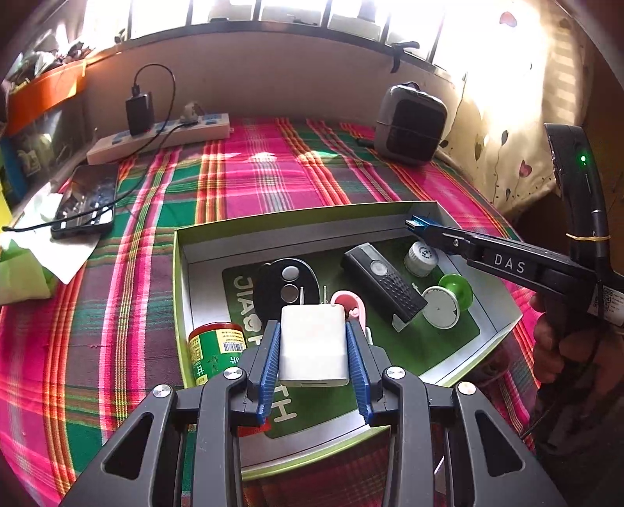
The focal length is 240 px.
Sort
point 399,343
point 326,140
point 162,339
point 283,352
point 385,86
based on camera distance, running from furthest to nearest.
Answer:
point 385,86, point 326,140, point 399,343, point 162,339, point 283,352

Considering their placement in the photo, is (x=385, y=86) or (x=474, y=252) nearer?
(x=474, y=252)

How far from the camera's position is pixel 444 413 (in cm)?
6.0

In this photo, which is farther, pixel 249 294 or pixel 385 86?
pixel 385 86

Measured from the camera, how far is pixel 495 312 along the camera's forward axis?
16.9cm

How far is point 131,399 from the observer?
95 millimetres

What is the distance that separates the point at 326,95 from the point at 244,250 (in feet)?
1.432

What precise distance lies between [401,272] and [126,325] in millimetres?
214

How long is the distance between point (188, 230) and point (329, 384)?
4.90 inches

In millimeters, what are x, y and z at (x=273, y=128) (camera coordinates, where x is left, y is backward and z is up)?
(68, -374, 244)

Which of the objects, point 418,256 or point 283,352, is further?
point 418,256

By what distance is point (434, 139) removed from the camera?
0.325 metres

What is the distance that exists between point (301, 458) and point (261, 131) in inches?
16.57

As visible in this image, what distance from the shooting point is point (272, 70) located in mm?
356

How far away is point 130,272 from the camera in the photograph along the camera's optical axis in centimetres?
14.8

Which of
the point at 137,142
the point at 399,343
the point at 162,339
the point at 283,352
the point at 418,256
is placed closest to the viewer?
the point at 283,352

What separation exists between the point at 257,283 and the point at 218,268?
0.138 feet

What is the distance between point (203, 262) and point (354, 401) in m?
0.138

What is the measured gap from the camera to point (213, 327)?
106 mm

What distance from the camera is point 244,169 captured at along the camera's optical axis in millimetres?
258

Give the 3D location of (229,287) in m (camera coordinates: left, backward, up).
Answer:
(0.056, -0.156, -0.015)

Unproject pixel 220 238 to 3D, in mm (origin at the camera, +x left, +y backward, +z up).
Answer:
(62, -156, 19)

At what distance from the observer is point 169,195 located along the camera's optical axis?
207 mm
